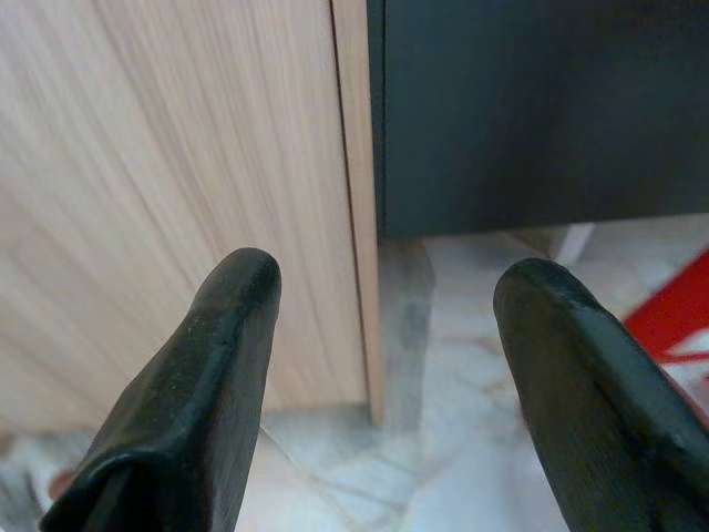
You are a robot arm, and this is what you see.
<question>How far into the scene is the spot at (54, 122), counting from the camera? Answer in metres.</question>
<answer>About 0.246 metres</answer>
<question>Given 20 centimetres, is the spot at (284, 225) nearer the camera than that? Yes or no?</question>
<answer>No</answer>
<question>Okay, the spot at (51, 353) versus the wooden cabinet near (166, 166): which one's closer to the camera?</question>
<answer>The wooden cabinet near (166, 166)</answer>
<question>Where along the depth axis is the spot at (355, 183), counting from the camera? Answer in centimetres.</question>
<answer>About 29.4 centimetres</answer>
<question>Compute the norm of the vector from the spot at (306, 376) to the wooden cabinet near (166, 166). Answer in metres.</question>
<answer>About 0.322 metres</answer>
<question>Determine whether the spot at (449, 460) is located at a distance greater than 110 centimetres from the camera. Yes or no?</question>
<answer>No</answer>
